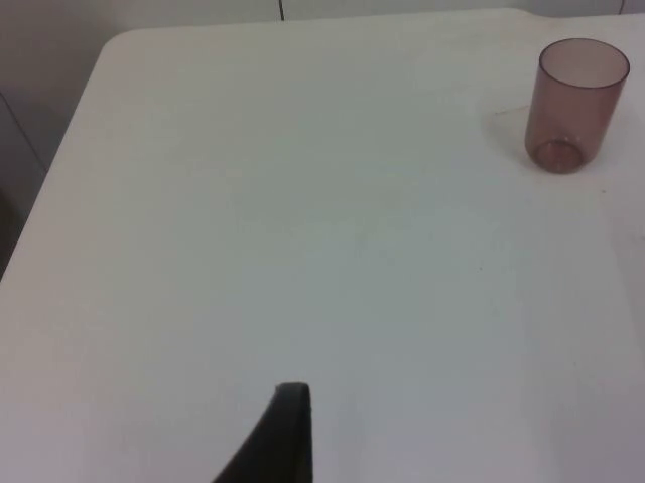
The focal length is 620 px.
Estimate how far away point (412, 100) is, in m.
0.642
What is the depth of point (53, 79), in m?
0.842
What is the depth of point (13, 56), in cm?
81.5
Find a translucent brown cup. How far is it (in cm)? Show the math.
Position in the image: (583, 72)
Edges: (534, 90), (610, 120)
Span in the image = √((610 − 534)² + (120 − 90)²) = 82 px
Real span ≈ 6.5 cm
Depth = focal length × real span ÷ span in the image = 620 × 6.5 ÷ 82 = 49.1 cm
